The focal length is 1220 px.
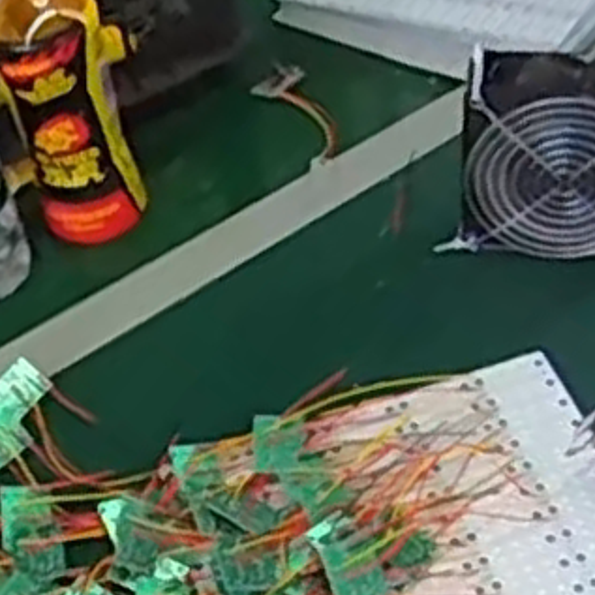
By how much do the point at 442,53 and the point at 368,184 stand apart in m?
0.142

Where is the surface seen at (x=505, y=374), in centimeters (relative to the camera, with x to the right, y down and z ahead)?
(11.9, 4.4, 69.8)

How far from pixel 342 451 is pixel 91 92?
277mm

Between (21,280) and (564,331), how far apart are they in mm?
359

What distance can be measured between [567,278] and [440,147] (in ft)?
0.398

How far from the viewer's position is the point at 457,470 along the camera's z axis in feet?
2.126

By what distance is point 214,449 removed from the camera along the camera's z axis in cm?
67.4

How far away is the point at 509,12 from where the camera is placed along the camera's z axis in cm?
94.1

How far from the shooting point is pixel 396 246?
0.773 metres

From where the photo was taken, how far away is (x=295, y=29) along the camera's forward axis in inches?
39.59

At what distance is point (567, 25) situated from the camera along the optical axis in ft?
3.089

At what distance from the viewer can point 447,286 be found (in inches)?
30.47

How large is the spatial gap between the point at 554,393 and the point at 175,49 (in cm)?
41.4

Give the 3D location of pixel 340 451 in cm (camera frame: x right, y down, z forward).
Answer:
(2.4, 8.4, 66.2)

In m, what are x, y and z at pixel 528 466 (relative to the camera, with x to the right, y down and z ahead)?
(0.124, 0.091, 0.652)

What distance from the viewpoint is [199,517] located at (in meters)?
0.621

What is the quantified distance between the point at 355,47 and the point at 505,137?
0.286 meters

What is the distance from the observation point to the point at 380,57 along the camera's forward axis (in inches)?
38.26
